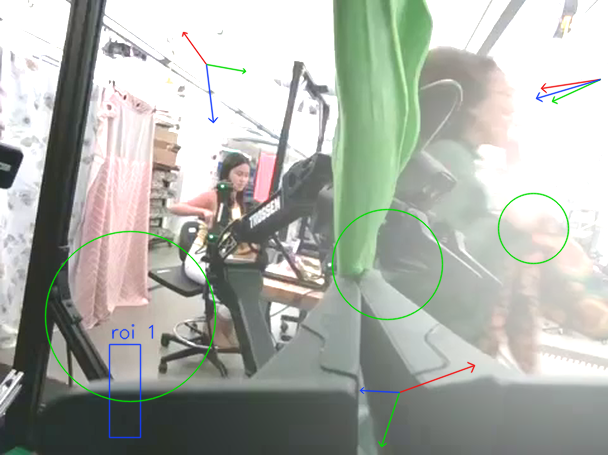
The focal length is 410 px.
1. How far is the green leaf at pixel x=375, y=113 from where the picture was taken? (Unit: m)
That's 0.098 m.
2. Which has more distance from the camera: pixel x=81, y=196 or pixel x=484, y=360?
Pixel x=81, y=196, I'd say.
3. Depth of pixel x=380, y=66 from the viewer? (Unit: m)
Roughly 0.096 m.
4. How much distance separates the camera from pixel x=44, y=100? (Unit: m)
That's 2.420 m.
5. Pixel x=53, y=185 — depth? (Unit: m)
0.556 m or so.
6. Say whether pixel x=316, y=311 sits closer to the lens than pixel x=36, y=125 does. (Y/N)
Y
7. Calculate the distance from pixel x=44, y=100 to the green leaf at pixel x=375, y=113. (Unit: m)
Around 2.887 m, point to point.
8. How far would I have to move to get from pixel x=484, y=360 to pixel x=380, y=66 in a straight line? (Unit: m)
Best guess: 0.068 m.
